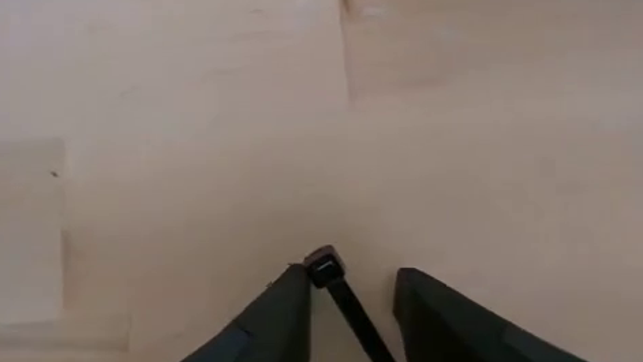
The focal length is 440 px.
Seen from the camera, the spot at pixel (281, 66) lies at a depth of 10.5cm.
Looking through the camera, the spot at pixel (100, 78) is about 10.5cm away.
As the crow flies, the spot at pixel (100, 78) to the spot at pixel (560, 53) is 10.8cm.
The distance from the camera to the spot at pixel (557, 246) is 9.4cm.
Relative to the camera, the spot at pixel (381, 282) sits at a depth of 9.4cm.
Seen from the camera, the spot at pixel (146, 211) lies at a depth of 9.8cm.
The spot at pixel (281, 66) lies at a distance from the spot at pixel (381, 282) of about 5.4cm.
